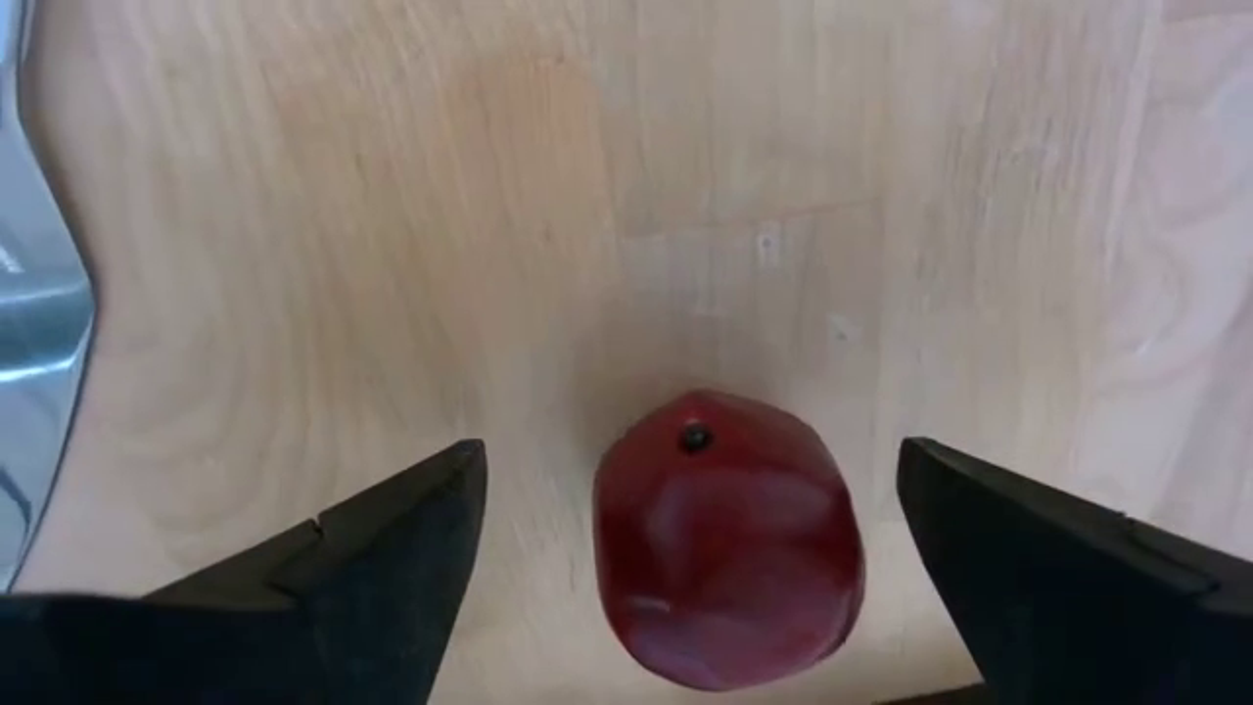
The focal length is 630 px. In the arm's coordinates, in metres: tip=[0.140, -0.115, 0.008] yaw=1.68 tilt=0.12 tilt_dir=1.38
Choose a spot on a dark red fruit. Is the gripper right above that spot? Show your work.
Dark red fruit: pixel (729, 539)
Where the gripper would land: (691, 463)
Error right in the picture ~ 0.003 m
Error up in the picture ~ -0.004 m
Picture right, in the arm's axes = (cos(yaw), sin(yaw)) = (cos(1.68), sin(1.68)) = (-0.109, 0.994)
Picture up, in the arm's axes = (-sin(yaw), cos(yaw)) = (-0.994, -0.109)
Move = error right * picture right + error up * picture up = 0.003 * (-0.109, 0.994) + (-0.004) * (-0.994, -0.109) = (0.004, 0.003) m
Target = tip + move = (0.140, -0.115) + (0.004, 0.003) = (0.144, -0.112) m
Distance to move = sqrt(0.004**2 + 0.003**2) = 0.005 m
Lined up (within 0.02 m)? 0.005 < 0.02, so yes
